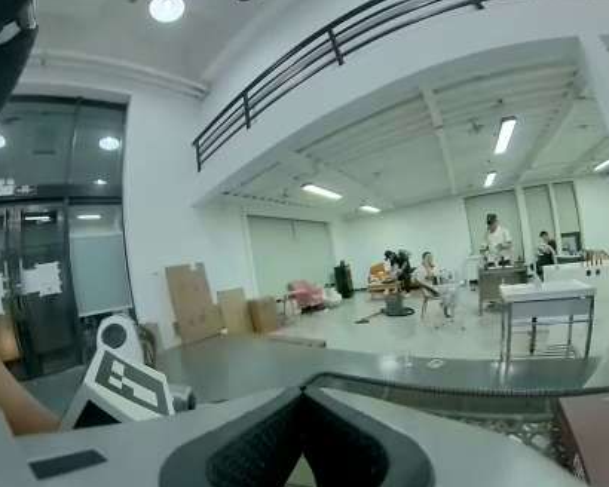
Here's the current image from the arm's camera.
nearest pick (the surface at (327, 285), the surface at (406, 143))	The surface at (406, 143)
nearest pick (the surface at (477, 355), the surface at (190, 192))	The surface at (477, 355)
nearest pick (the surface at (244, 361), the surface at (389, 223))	The surface at (244, 361)
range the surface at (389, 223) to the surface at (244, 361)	577 centimeters
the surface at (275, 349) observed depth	248 centimeters
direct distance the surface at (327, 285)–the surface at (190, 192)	456 centimeters
